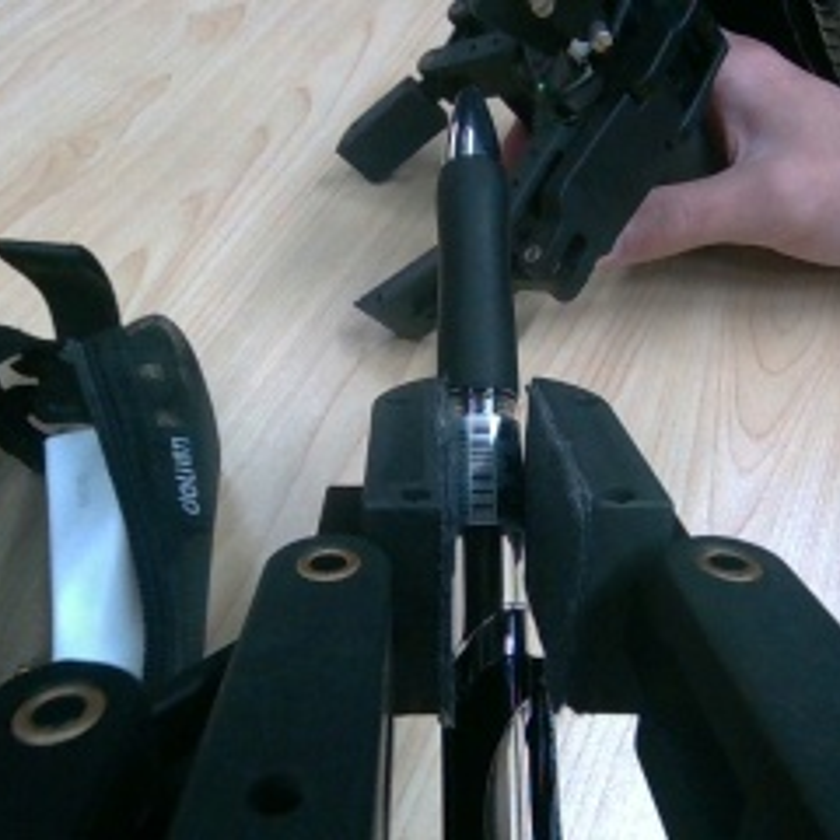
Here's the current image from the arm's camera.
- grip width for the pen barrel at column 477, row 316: 1 centimeter
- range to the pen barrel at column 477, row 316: 11 centimeters
